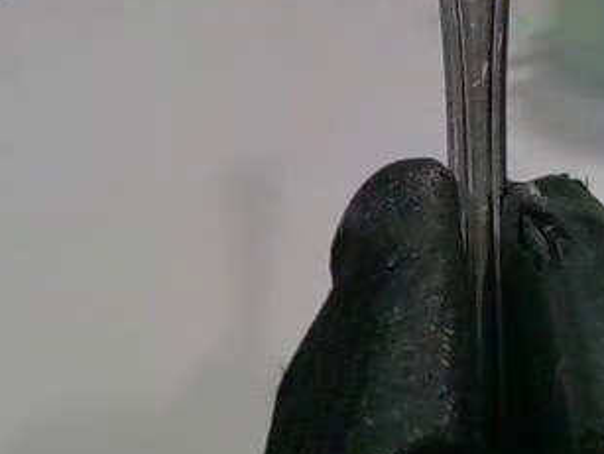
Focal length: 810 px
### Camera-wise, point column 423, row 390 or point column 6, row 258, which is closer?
point column 423, row 390

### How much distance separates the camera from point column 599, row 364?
approx. 6.2 cm

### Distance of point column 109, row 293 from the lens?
approx. 30.3 cm

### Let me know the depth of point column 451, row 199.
approx. 8.6 cm

